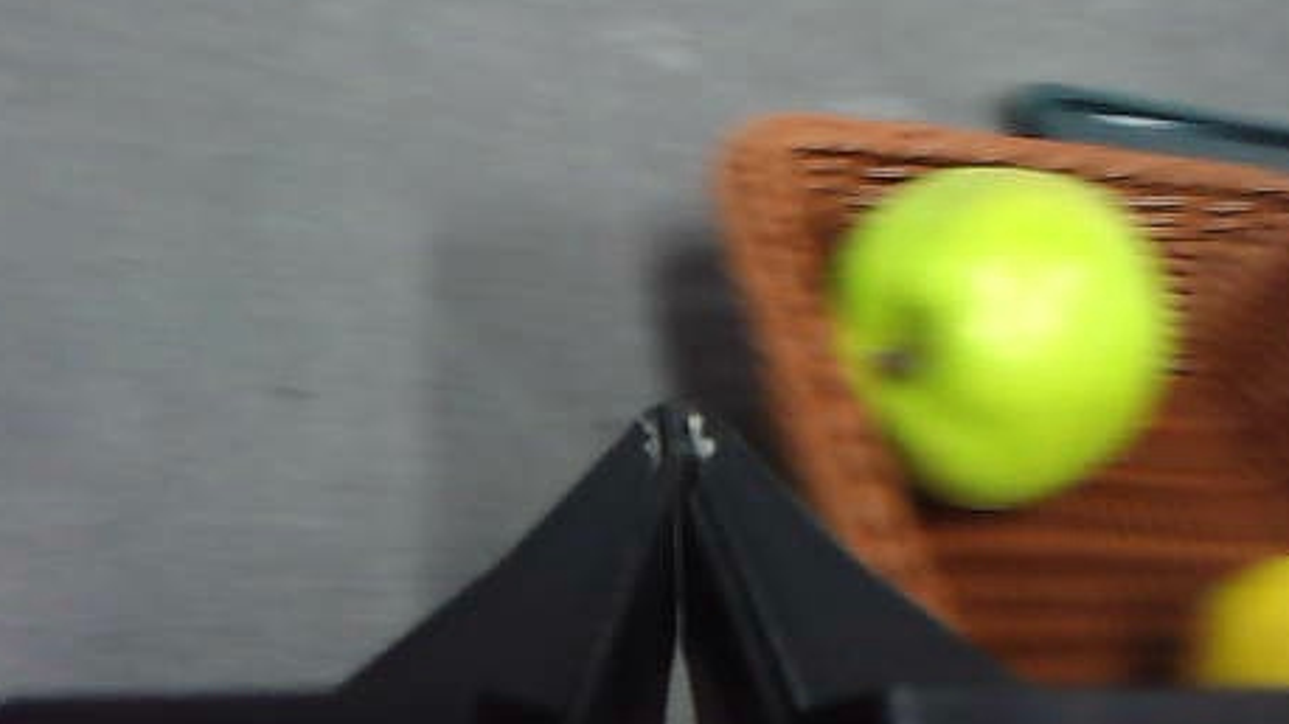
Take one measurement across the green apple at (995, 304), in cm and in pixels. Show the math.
True size: about 7.2 cm
Edge pixels: (913, 176), (1099, 467)
Size in the image = sqrt((1099 - 913)^2 + (467 - 176)^2) = 345 px
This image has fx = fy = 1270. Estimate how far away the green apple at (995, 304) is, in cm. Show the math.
Depth = focal length * true size / size in the image = 1270 * 7.2 / 345 = 26.5 cm
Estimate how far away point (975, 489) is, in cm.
26.3
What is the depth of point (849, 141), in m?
0.32
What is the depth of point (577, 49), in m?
0.46
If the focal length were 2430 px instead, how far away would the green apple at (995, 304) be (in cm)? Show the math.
Depth = focal length * true size / size in the image = 2430 * 7.2 / 345 = 50.7 cm
